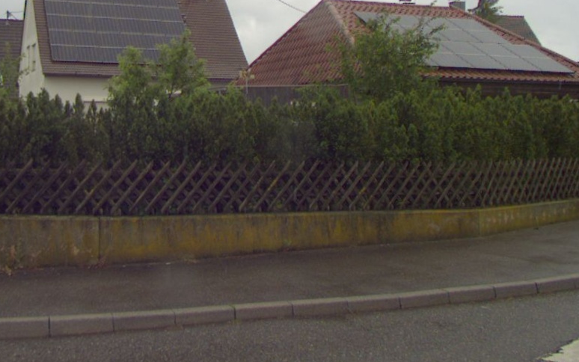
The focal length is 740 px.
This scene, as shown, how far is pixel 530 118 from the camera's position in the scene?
1182 centimetres

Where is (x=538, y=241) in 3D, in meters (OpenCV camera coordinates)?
(2.78, 0.64, 9.66)

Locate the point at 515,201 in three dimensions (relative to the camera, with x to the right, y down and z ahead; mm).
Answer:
(2904, 226, 10945)

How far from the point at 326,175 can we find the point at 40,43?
75.4 feet

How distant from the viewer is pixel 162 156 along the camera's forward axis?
8.20 metres

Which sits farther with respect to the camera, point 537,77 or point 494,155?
point 537,77

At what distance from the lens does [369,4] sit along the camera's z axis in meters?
23.0

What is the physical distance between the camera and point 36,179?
7681 mm

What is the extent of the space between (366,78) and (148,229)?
26.5 ft

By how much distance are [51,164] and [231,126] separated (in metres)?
2.07

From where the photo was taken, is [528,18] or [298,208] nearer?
[298,208]

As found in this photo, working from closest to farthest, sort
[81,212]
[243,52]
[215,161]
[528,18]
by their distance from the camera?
[81,212] → [215,161] → [243,52] → [528,18]

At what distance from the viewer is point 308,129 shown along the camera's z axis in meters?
9.02

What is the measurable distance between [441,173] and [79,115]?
15.2 feet

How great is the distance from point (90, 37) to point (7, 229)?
79.2ft

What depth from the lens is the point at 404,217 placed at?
957 centimetres

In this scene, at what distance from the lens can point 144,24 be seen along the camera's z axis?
31804 millimetres

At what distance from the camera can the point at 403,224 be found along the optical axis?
9574 mm

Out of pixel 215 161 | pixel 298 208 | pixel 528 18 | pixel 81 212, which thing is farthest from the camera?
pixel 528 18

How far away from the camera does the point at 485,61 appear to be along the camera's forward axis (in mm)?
20327

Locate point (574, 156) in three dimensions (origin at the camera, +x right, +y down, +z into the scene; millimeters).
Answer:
(4090, -393, 12362)

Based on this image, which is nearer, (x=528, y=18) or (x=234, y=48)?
(x=234, y=48)

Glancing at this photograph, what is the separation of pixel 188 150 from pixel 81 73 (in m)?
21.9
